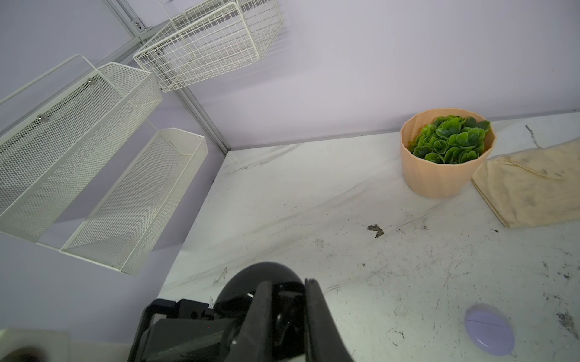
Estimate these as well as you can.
For the round lilac case near [488, 328] to come in line with the fixed gripper, does it have to move right? Return a boolean. -> false
Where is the round lilac case near [488, 328] vertically in the frame compared to the plant pot near [436, 180], up or down? -> down
is the robot's hand on the left or right of the plant pot near [436, 180] in this shot? -> left
Would the gripper's fingertips pass the round lilac case near [488, 328] on a forward move of 20cm? Return a boolean. -> true
Does a forward translation of 50cm carry the gripper's fingertips past the point level with the plant pot near [436, 180]? Return a boolean. -> true
